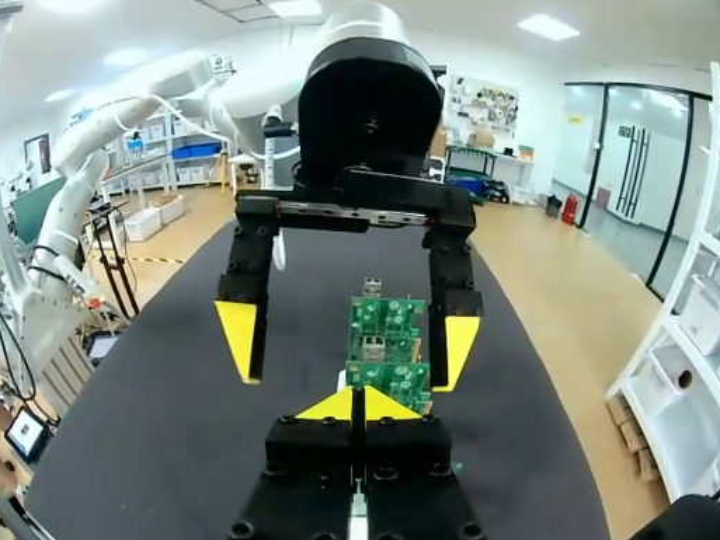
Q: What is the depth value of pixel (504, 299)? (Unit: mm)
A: Close to 513 mm.
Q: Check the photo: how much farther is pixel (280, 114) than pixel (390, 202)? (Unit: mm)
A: By about 39 mm.
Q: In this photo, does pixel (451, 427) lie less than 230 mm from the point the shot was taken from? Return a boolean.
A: False
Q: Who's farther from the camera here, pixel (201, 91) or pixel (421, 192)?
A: Pixel (201, 91) is further.
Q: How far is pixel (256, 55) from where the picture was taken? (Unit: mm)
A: It's roughly 3384 mm from the lens.
